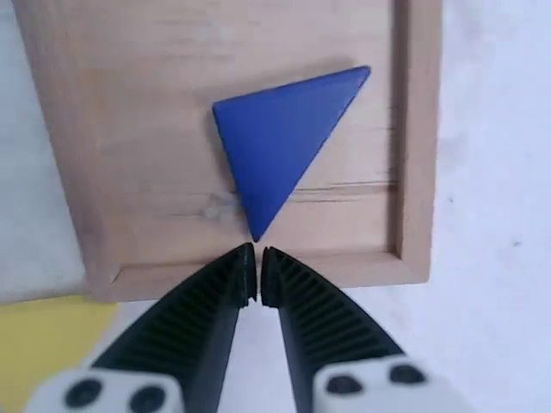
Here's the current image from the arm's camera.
Of the spot at <276, 232> and the spot at <276, 100>, the camera is farther from the spot at <276, 232>.
Of the spot at <512, 138> and the spot at <485, 360>, the camera is farther from the spot at <485, 360>.
Of the spot at <321, 214> and the spot at <526, 377>, the camera is farther from the spot at <526, 377>.
The photo places the spot at <381, 70> at a depth of 13.2 centimetres.
